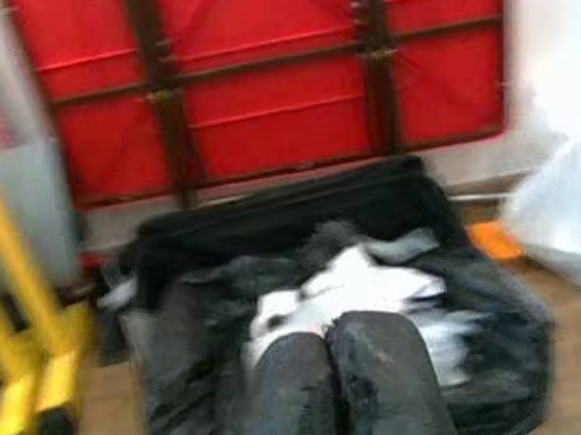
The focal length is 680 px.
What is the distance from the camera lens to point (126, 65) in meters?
1.169

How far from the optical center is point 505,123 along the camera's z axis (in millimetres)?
1253

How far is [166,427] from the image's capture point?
0.764 metres

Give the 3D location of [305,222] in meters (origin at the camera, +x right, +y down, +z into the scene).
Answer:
(0.025, 0.008, 1.008)

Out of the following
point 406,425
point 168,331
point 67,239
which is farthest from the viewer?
point 67,239

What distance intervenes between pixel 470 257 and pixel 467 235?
4.4cm

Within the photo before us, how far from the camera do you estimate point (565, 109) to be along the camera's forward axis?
3.863 ft

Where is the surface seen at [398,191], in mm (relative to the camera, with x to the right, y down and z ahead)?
(165, -40, 1007)

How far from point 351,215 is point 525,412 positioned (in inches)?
15.09

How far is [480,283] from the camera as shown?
2.811 feet

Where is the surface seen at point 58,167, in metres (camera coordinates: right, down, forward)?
(-0.391, -0.084, 1.139)

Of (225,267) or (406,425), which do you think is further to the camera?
(225,267)

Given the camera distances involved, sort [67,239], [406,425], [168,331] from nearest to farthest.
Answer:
[406,425], [168,331], [67,239]

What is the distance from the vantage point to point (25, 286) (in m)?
1.094

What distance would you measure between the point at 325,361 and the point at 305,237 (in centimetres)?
93.3

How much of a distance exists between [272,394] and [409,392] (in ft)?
0.053

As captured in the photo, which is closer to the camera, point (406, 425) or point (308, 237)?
point (406, 425)

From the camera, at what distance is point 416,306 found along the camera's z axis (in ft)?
2.925

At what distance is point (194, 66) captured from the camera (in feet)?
3.848

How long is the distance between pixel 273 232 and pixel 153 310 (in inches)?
8.58

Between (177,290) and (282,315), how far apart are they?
0.154 m

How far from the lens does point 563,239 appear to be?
1.150 m

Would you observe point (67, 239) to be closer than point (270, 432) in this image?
No
